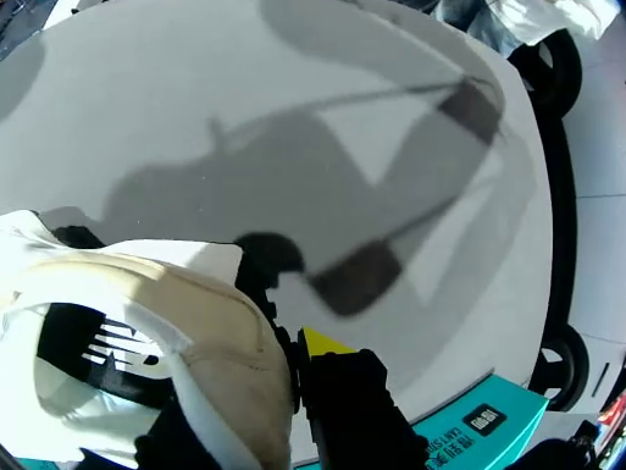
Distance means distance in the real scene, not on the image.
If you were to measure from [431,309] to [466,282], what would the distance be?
7.0 centimetres

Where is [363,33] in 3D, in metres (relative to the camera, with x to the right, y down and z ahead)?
(0.067, -0.244, 0.240)

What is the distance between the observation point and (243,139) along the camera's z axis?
20.2 centimetres

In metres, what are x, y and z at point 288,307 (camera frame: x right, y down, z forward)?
(-0.021, 0.062, 0.216)

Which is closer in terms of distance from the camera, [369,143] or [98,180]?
[98,180]

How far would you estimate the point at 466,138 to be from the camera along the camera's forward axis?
11.38 inches

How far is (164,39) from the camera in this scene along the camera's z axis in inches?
6.76

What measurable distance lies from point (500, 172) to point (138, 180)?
46.5cm

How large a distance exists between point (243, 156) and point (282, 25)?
0.165 meters

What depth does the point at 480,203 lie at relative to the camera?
0.296 m

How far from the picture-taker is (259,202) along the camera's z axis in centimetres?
20.8

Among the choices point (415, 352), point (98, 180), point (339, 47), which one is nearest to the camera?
point (98, 180)

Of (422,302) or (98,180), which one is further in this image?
(422,302)

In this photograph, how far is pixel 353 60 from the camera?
235 millimetres

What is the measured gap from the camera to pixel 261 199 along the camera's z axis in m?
0.208

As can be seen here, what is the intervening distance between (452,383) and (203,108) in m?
0.456

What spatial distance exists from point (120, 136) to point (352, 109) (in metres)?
0.220

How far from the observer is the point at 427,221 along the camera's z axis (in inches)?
10.35

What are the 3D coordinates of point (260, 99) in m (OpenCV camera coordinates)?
(-0.045, -0.122, 0.206)

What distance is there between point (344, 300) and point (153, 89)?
0.871 feet

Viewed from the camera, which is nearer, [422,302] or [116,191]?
[116,191]

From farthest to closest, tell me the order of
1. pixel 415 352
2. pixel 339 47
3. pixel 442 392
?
pixel 442 392 > pixel 415 352 > pixel 339 47

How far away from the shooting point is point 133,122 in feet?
0.559
